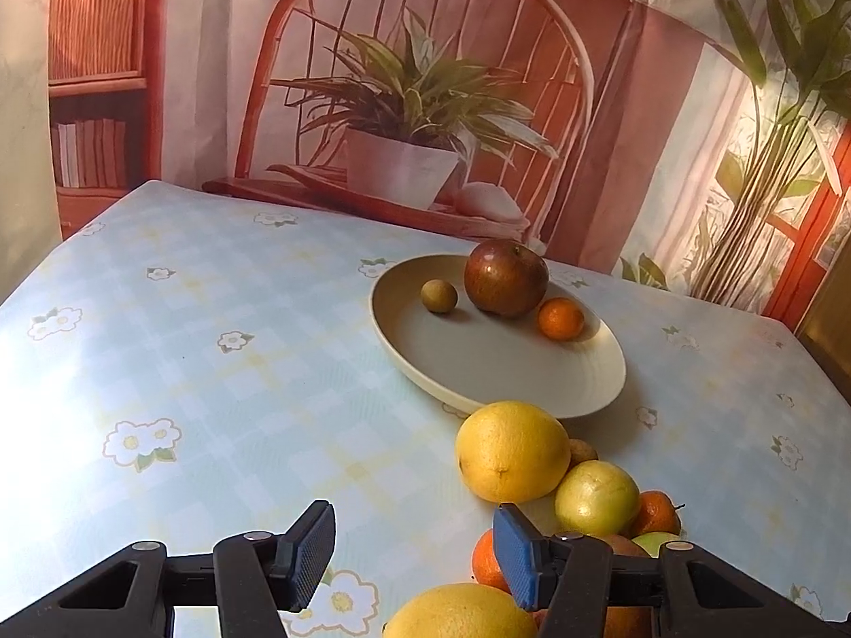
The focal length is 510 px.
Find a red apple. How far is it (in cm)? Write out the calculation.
Position in the image: (506, 280)
Edge pixels: (465, 265), (545, 291)
Size in the image = √((545 − 465)² + (291 − 265)²) = 84 px
True size ≈ 6.6 cm
Distance = focal length × true size / size in the image = 510 × 6.6 / 84 = 40.1 cm
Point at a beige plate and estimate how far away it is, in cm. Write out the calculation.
Position in the image: (468, 357)
Edge pixels: (370, 297), (618, 394)
Size in the image = √((618 − 370)² + (394 − 297)²) = 266 px
True size ≈ 18.8 cm
Distance = focal length × true size / size in the image = 510 × 18.8 / 266 = 36.0 cm
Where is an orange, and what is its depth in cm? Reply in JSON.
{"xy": [559, 317], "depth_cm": 39.0}
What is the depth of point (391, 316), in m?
0.366
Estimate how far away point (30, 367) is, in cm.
27.5
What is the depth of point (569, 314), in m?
0.390
